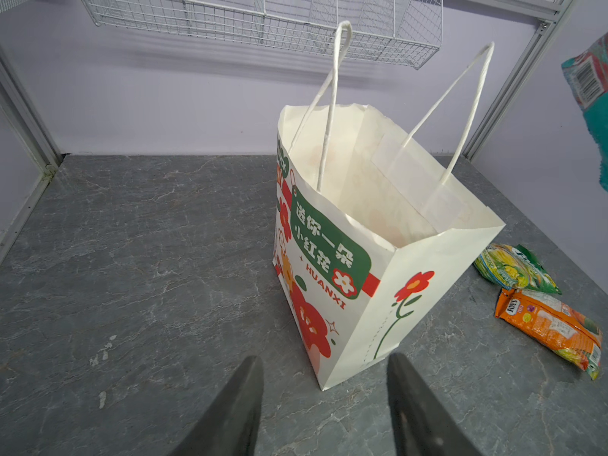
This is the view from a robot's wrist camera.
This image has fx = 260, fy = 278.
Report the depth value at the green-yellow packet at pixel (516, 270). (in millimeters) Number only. 469
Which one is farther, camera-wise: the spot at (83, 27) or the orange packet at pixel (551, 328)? spot at (83, 27)
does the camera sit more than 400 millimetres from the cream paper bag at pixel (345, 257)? nope
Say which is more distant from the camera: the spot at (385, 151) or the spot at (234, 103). spot at (234, 103)
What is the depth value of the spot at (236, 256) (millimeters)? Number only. 467
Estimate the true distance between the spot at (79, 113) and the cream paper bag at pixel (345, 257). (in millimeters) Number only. 667
